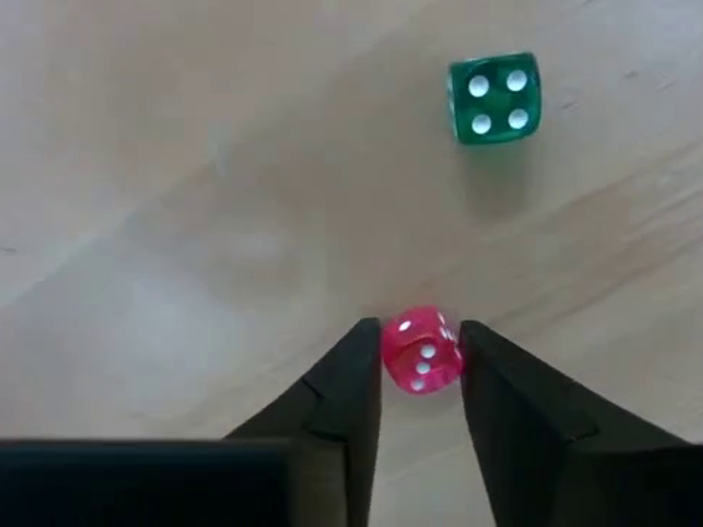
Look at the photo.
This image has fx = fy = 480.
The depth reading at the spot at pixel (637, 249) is 9 cm.
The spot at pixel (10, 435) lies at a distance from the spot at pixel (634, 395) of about 17 cm.
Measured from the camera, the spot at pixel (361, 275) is 10 cm away.
